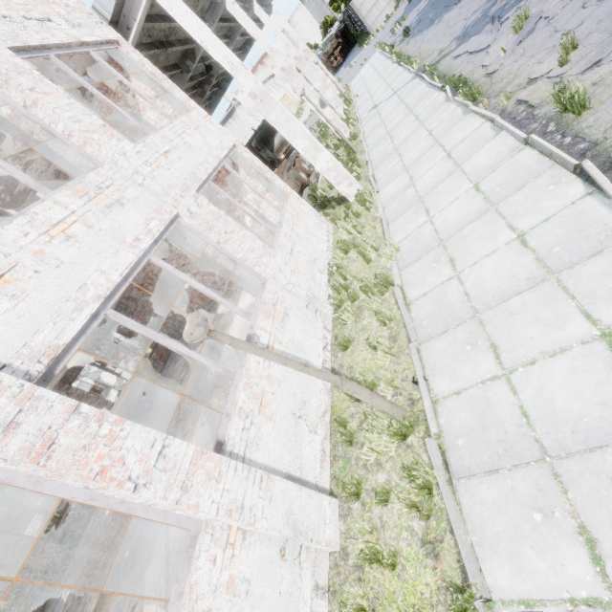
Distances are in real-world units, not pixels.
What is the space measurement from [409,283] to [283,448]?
12.4 feet

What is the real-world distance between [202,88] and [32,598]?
2501 cm

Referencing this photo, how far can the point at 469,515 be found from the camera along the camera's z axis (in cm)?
321

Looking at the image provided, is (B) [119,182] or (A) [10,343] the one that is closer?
(A) [10,343]

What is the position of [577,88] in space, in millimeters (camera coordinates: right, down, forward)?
(4516, -3624, 5098)

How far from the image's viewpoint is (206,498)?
132 inches

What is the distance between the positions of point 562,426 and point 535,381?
0.53 metres

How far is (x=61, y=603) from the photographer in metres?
7.71

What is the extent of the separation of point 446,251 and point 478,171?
1.98 meters

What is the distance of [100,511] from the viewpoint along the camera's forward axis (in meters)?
9.55

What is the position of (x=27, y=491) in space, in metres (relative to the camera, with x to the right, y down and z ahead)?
(-20.23, 13.43, 22.20)

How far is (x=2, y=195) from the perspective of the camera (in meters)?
8.09

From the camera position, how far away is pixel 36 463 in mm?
2605

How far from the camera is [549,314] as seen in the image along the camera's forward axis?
145 inches

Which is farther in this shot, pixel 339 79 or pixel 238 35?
pixel 339 79

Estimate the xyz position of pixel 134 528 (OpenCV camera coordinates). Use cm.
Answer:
(-379, 491, 676)

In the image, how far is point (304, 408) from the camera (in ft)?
17.5

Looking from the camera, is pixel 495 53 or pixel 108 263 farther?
pixel 495 53

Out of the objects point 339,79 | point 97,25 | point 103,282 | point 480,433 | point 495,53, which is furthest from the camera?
point 339,79

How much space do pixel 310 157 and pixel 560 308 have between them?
8.50 metres

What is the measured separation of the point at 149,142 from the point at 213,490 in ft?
21.4

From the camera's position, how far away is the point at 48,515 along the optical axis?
22297 mm

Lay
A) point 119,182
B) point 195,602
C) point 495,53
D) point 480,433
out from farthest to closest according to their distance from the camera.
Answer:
point 495,53 → point 119,182 → point 480,433 → point 195,602
